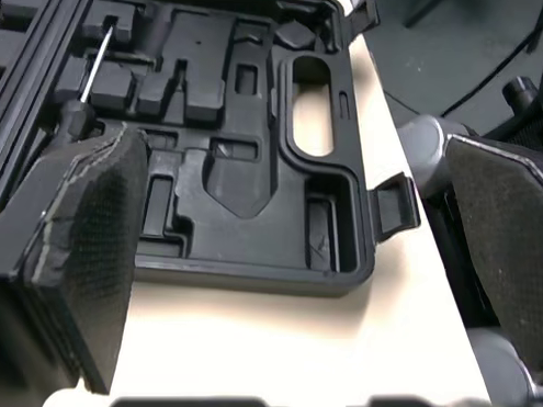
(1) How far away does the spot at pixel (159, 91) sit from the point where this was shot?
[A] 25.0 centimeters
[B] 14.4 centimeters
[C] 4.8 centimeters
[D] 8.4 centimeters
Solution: [A] 25.0 centimeters
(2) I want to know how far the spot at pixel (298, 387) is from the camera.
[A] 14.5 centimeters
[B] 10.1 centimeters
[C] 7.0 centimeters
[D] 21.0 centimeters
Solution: [D] 21.0 centimeters
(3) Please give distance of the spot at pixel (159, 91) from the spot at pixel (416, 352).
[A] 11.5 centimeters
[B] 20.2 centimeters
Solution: [B] 20.2 centimeters
